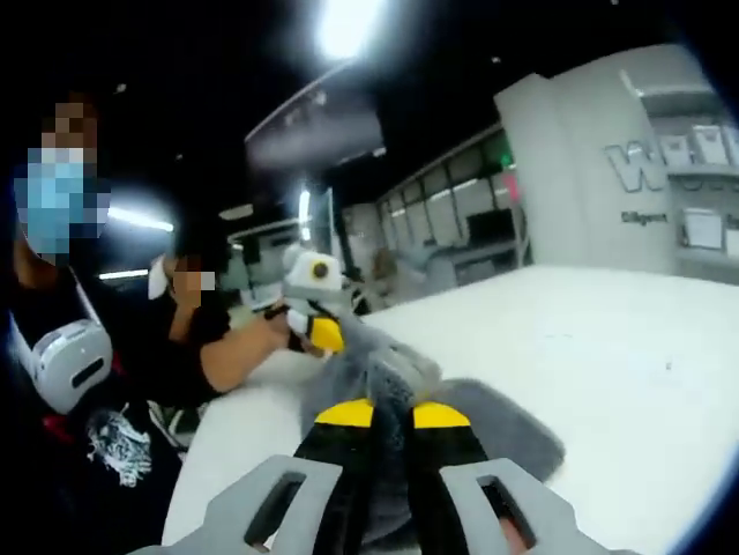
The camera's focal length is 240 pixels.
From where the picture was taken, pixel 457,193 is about 3.927 m away.
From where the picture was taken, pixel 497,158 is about 2.982 m away.
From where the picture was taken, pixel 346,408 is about 0.095 m away.
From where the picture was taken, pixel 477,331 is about 0.456 m away.
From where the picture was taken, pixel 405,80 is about 1.964 m away.
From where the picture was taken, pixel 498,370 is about 0.307 m away.
